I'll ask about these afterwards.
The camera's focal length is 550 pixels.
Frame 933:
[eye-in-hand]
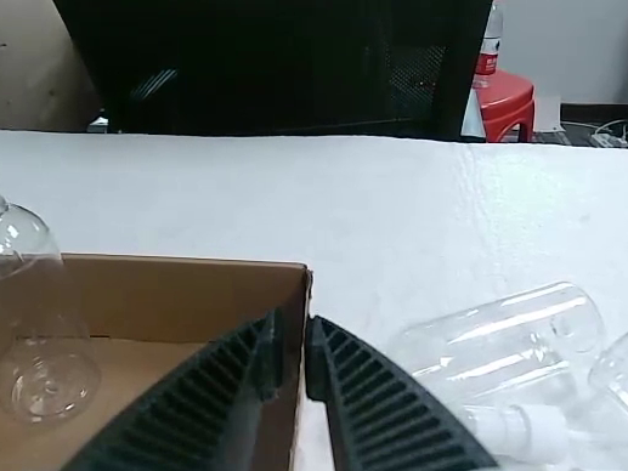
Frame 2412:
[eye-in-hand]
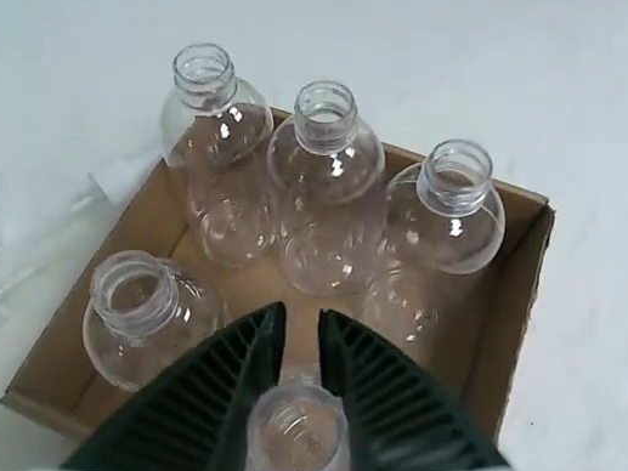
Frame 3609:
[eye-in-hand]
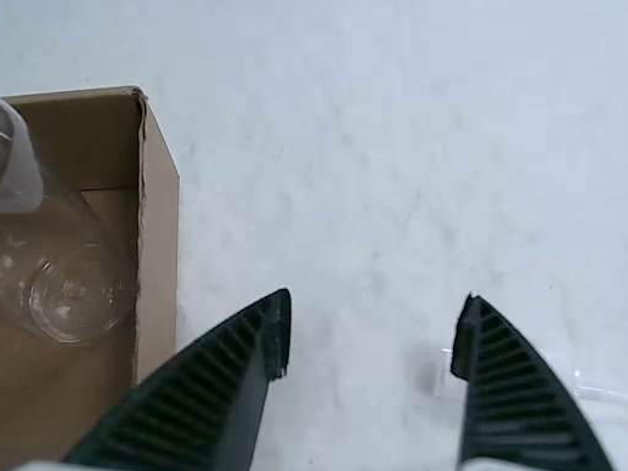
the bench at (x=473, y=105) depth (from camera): 0.251 metres
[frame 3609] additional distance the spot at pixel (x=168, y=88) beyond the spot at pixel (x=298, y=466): 0.085 metres
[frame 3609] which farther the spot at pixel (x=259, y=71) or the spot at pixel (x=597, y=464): The spot at pixel (x=259, y=71)
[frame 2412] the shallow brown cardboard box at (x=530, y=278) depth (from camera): 0.214 metres
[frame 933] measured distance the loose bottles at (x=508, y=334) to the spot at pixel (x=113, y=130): 0.576 metres
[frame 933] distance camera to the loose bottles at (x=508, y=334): 0.275 metres
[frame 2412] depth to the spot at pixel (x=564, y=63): 0.348 metres
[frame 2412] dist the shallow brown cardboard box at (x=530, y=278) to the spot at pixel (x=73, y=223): 0.222 metres
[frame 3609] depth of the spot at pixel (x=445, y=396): 0.187 metres
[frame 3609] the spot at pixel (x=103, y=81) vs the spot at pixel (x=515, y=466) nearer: The spot at pixel (x=515, y=466)
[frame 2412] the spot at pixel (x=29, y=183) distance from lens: 0.299 metres
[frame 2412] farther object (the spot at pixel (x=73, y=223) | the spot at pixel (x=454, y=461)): The spot at pixel (x=73, y=223)
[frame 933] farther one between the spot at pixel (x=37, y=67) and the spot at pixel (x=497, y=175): The spot at pixel (x=37, y=67)
